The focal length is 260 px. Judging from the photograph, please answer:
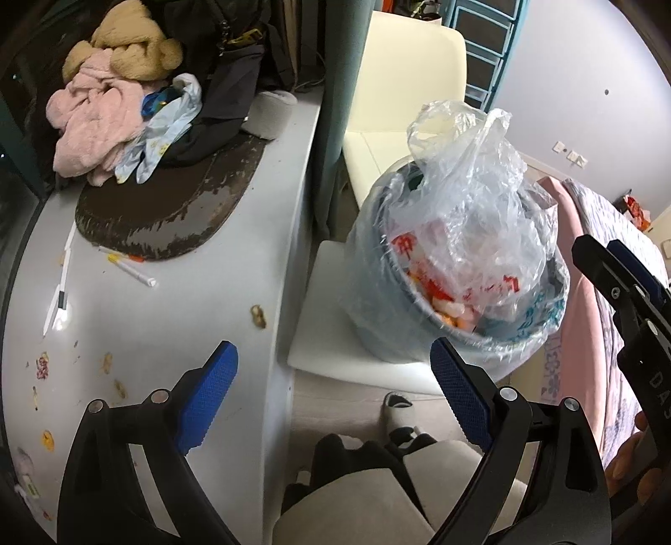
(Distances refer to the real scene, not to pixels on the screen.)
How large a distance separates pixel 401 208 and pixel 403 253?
4.5 cm

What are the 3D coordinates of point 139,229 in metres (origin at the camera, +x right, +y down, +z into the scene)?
(-0.282, -0.062, 0.293)

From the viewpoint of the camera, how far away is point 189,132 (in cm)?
31.2

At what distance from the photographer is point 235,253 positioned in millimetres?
326

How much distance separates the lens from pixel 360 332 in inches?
18.83

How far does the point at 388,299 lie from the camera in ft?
0.716

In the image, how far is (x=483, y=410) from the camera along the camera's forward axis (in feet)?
0.206

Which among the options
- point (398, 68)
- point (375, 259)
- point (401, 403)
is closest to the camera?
point (375, 259)

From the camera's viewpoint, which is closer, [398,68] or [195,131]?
[195,131]

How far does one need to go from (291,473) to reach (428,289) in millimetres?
822

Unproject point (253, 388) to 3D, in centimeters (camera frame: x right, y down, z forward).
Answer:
(-9.1, 13.2, 26.1)

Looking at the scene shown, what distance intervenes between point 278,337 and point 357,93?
0.598m

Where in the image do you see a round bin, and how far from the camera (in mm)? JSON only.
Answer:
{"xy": [390, 331], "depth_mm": 256}

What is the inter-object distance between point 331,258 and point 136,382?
45.7 centimetres

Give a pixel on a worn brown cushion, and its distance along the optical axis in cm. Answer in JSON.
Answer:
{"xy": [168, 210], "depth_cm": 30.5}

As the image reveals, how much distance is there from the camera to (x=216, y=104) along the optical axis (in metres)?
0.296

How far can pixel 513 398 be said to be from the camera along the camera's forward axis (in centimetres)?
6.3

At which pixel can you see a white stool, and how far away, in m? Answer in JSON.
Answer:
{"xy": [323, 336], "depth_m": 0.509}

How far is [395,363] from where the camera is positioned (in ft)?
1.569

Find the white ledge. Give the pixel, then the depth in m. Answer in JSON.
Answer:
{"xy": [176, 310], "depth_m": 0.289}

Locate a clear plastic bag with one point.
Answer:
[474,201]

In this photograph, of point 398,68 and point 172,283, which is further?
point 398,68
